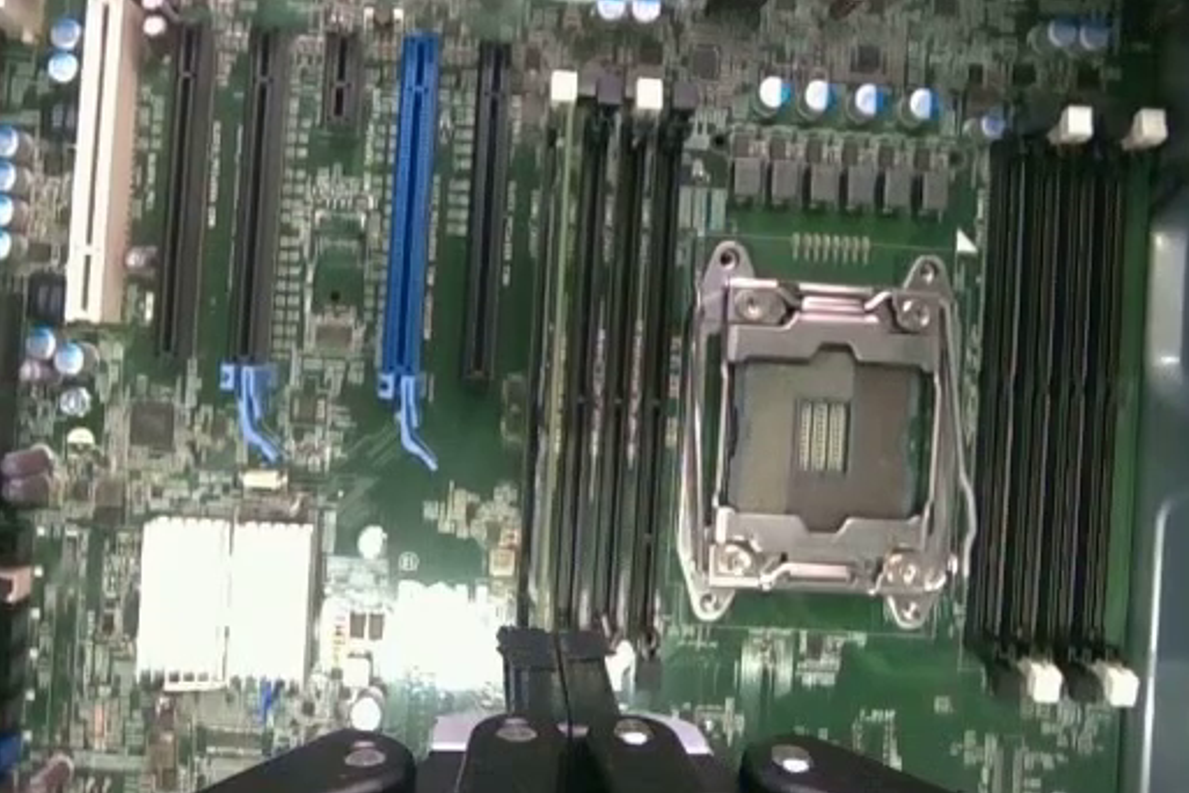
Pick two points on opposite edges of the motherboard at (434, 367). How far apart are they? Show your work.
Actual span ≈ 30.3 cm
Edges: (23, 366), (1136, 370)
Span in pixels = √((1136 − 23)² + (370 − 366)²) = 1113 px
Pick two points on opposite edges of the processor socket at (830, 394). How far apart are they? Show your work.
Actual span ≈ 8.3 cm
Edges: (823, 589), (834, 285)
Span in pixels = √((834 − 823)² + (589 − 285)²) = 304 px
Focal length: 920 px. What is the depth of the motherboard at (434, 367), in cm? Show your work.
Depth = focal length × actual span / span in pixels = 920 × 30.3 / 1113 = 25.0 cm
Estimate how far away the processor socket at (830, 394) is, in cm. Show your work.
Depth = focal length × actual span / span in pixels = 920 × 8.3 / 304 = 25.1 cm
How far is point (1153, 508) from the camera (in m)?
0.25
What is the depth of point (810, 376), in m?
0.25
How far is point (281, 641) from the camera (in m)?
0.24
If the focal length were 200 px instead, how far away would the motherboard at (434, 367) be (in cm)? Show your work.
Depth = focal length × actual span / span in pixels = 200 × 30.3 / 1113 = 5.4 cm
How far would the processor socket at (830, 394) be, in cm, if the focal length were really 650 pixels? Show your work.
Depth = focal length × actual span / span in pixels = 650 × 8.3 / 304 = 17.7 cm
